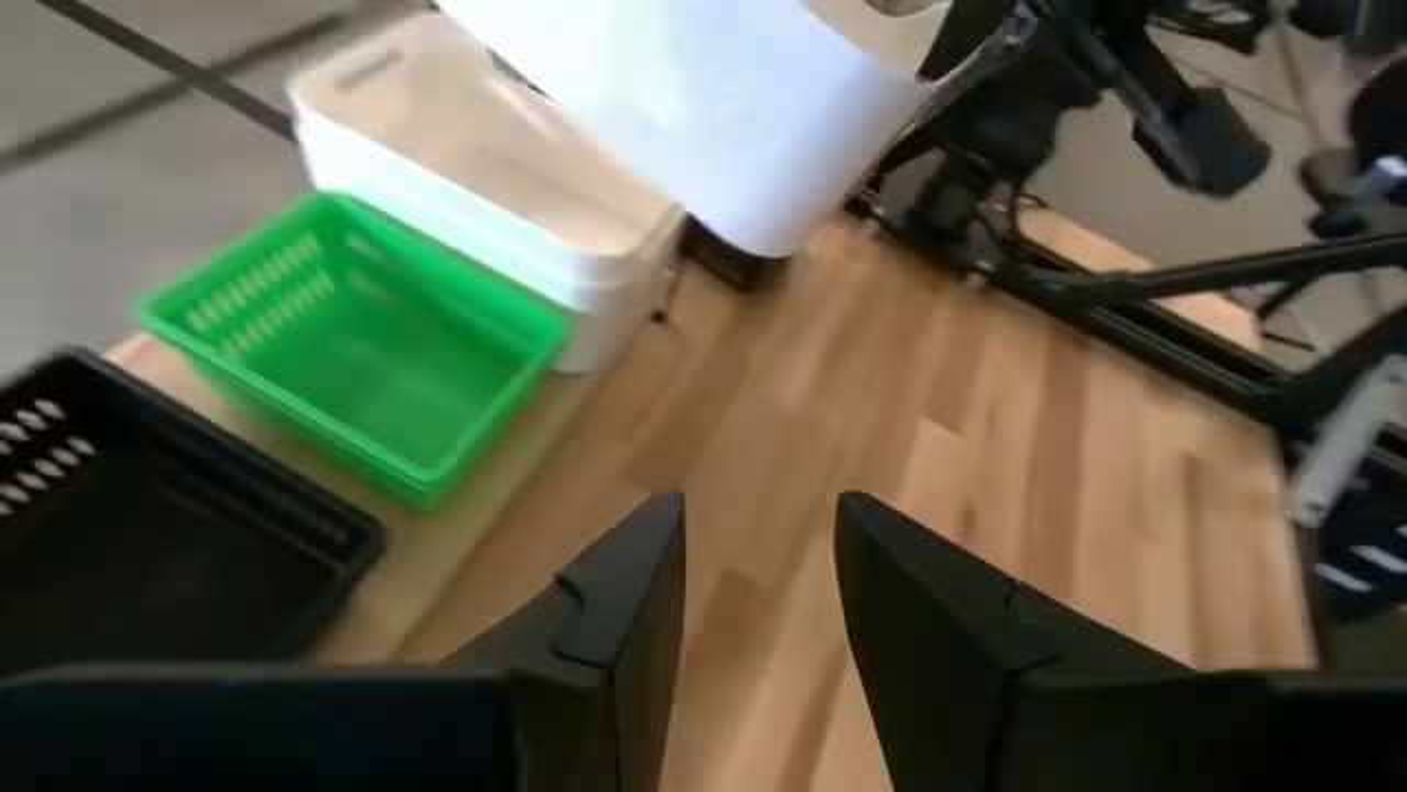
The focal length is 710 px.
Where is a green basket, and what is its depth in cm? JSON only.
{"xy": [348, 328], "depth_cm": 41.3}
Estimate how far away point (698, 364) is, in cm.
51.3
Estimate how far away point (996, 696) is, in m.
0.061
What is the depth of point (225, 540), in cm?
32.2
